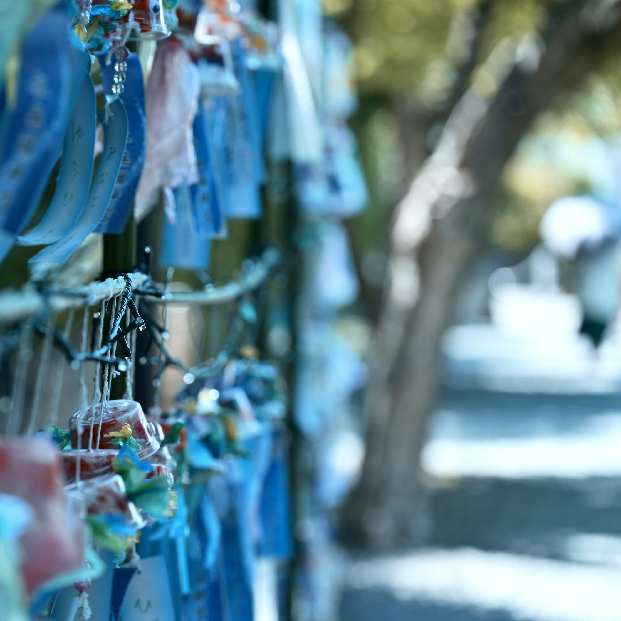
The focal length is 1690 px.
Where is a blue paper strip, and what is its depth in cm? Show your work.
Location: (131, 149)
Endpoints: (117, 232), (137, 56)
Apparent span = sqrt((137 - 117)**2 + (232 - 56)**2) = 177 px
Actual span ~ 20.3 cm
Depth = focal length * actual span / apparent span = 1690 * 20.3 / 177 = 193.8 cm
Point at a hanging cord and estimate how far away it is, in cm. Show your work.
Location: (42, 371)
Endpoints: (33, 433), (48, 293)
Apparent span = sqrt((48 - 33)**2 + (433 - 293)**2) = 141 px
Actual span ~ 15.0 cm
Depth = focal length * actual span / apparent span = 1690 * 15.0 / 141 = 179.8 cm
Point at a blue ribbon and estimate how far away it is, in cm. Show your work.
Location: (72, 158)
Endpoints: (54, 241), (83, 45)
Apparent span = sqrt((83 - 54)**2 + (241 - 45)**2) = 198 px
Actual span ~ 21.0 cm
Depth = focal length * actual span / apparent span = 1690 * 21.0 / 198 = 179.2 cm
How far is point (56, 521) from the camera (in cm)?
155.7
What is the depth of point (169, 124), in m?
2.096
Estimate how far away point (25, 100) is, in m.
1.619
